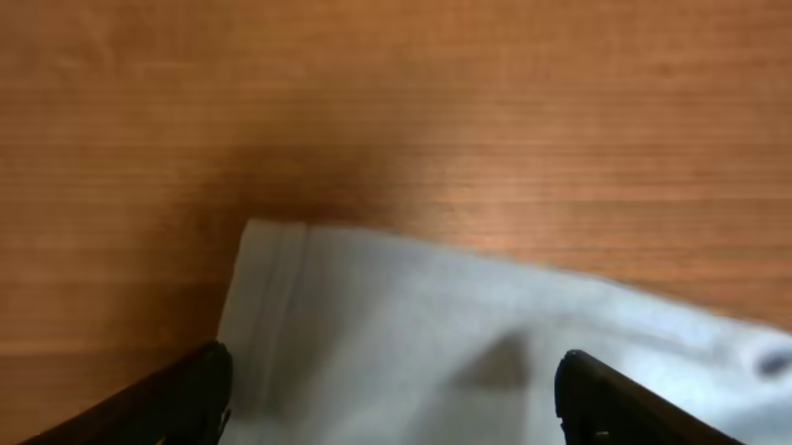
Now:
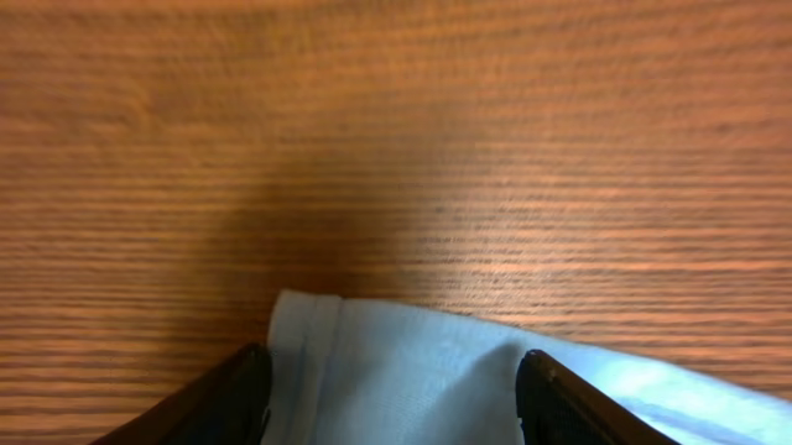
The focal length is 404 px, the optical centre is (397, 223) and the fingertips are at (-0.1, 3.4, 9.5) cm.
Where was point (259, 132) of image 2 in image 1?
[227, 72]
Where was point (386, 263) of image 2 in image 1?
[367, 188]
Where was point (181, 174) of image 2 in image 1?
[147, 113]
